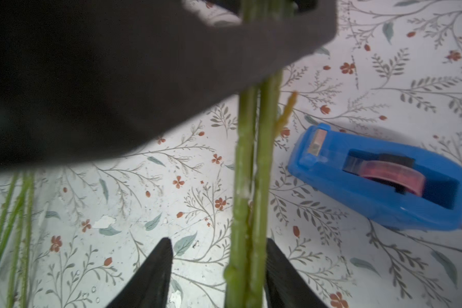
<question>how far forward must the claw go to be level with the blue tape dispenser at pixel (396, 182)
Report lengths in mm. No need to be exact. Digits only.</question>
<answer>43</answer>
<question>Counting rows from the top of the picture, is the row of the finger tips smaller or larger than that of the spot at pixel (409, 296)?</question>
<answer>smaller</answer>
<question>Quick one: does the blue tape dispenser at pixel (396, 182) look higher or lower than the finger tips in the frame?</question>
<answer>higher</answer>
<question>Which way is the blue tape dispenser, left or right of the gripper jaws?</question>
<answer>right</answer>
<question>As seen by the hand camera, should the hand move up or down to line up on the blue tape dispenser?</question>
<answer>up</answer>
